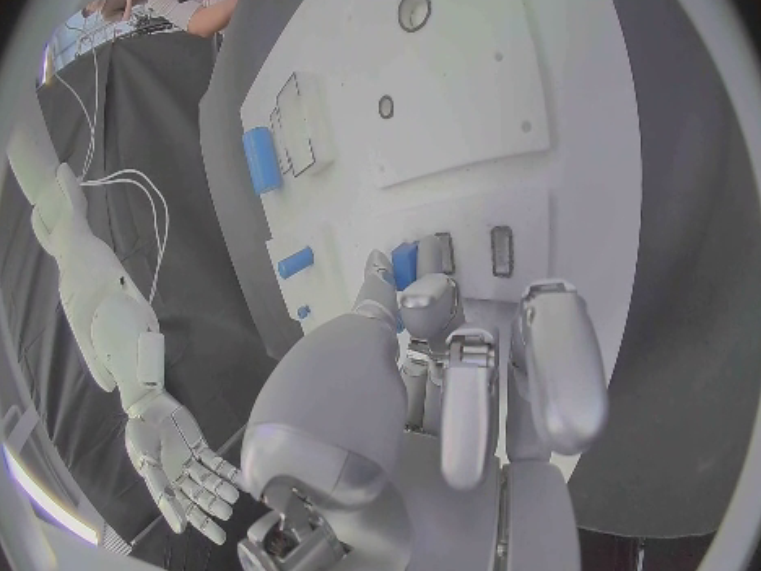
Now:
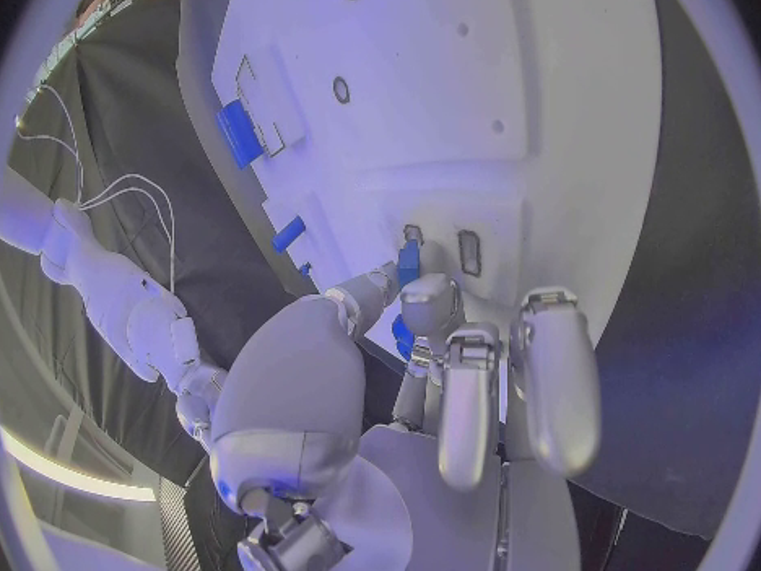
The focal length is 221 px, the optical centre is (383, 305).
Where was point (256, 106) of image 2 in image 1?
[290, 127]
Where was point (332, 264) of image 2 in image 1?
[336, 304]
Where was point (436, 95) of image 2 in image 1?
[476, 105]
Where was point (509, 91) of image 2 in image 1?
[534, 99]
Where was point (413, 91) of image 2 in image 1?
[456, 103]
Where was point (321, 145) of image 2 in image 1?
[349, 167]
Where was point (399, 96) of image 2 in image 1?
[443, 108]
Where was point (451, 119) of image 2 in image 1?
[488, 124]
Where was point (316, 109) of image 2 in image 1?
[352, 130]
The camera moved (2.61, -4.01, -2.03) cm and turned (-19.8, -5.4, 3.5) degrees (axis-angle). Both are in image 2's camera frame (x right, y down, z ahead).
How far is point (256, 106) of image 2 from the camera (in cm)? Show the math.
Match in image 1: (290, 127)
Lens distortion: too large to triangulate
Estimated depth ≈ 13.3 cm
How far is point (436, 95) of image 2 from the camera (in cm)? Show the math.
Match in image 1: (476, 105)
Lens distortion: too large to triangulate
Estimated depth ≈ 7.0 cm
